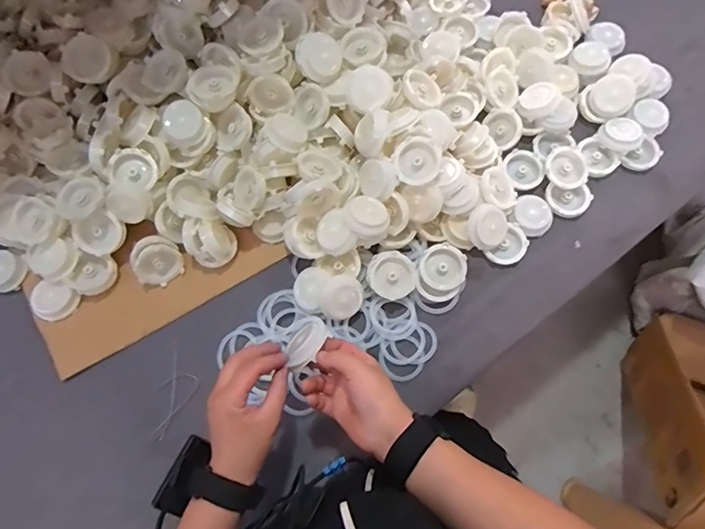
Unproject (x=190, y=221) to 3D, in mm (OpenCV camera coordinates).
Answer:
(-204, -55, 605)

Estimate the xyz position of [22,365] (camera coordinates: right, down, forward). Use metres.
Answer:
(-0.424, 0.130, 0.621)

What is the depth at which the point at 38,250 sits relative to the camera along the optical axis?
2.005ft

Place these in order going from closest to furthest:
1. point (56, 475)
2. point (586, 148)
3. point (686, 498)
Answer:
1. point (56, 475)
2. point (586, 148)
3. point (686, 498)

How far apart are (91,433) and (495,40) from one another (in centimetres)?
78.0

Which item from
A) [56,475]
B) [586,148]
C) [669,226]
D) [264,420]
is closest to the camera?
[264,420]

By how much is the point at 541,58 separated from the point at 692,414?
0.725 m

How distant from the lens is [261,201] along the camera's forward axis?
0.615 metres

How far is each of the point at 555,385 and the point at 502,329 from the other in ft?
2.712

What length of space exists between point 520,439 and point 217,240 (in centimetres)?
104.2

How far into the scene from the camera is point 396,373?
595mm

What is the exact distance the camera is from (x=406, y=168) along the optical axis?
0.600 m

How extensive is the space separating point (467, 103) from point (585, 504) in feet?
3.247

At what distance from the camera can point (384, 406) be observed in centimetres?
40.8

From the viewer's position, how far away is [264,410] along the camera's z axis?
1.438 feet

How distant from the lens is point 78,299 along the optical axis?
2.076ft

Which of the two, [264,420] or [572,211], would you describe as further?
[572,211]

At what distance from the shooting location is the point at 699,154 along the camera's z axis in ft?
2.206

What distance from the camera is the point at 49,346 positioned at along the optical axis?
2.022ft

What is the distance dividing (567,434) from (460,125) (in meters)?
0.987

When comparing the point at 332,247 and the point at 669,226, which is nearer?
the point at 332,247

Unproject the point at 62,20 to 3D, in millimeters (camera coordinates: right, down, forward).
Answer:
(-379, -319, 631)

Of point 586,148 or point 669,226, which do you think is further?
point 669,226
